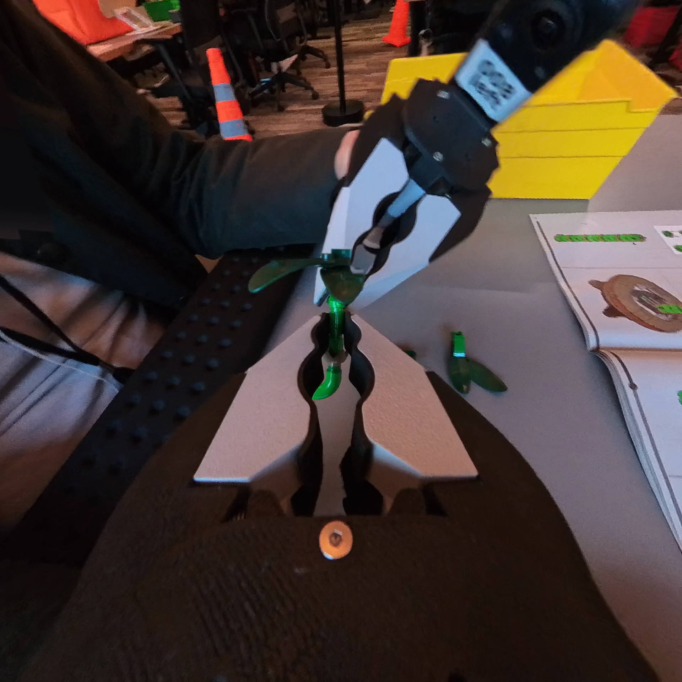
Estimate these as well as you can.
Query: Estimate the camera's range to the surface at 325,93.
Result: 2938 millimetres
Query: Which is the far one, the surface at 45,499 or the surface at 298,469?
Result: the surface at 45,499
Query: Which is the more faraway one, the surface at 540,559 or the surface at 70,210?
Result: the surface at 70,210
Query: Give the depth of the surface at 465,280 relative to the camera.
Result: 292 millimetres
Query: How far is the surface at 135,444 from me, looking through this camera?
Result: 203 millimetres
